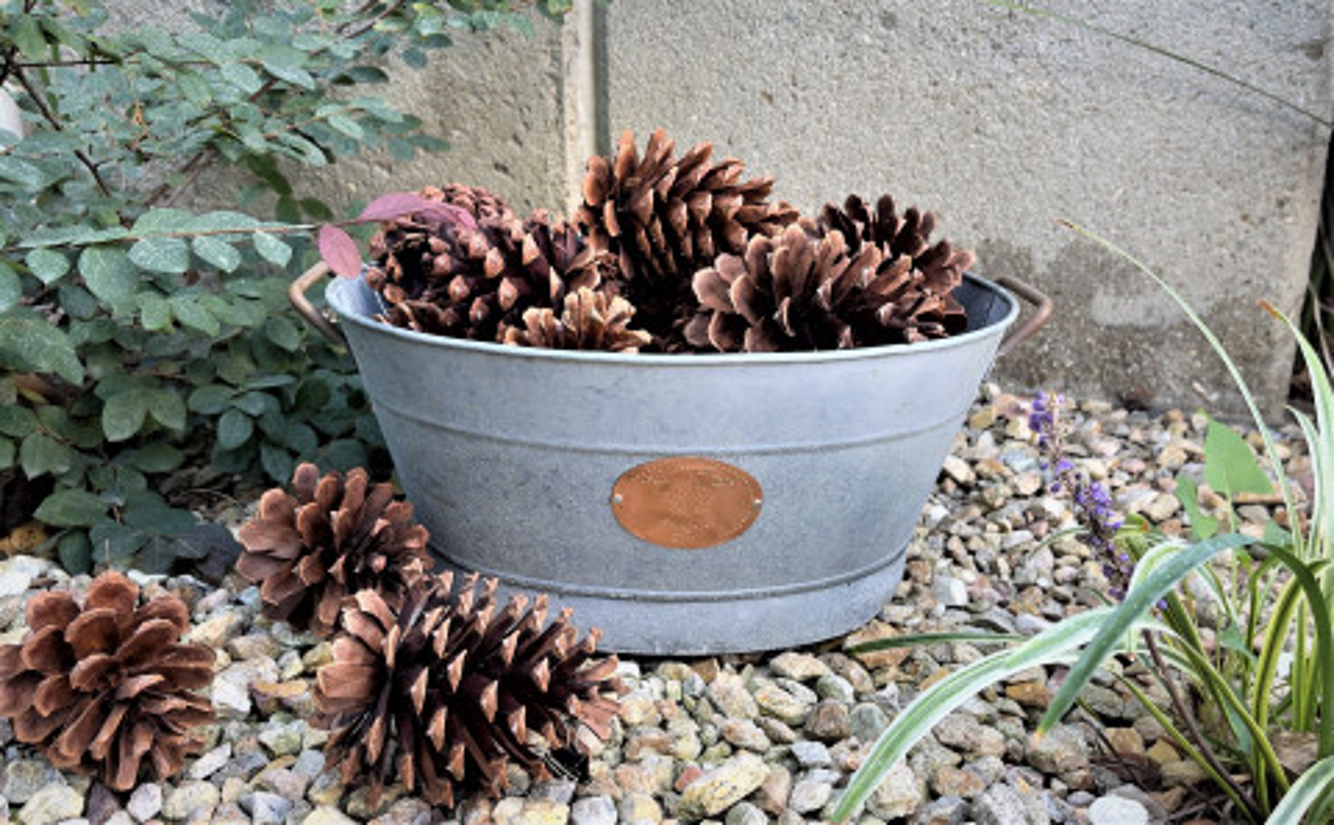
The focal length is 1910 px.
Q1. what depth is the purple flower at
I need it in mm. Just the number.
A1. 924

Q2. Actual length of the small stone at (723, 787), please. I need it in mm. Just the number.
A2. 46

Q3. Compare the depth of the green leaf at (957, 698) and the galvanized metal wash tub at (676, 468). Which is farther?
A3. galvanized metal wash tub

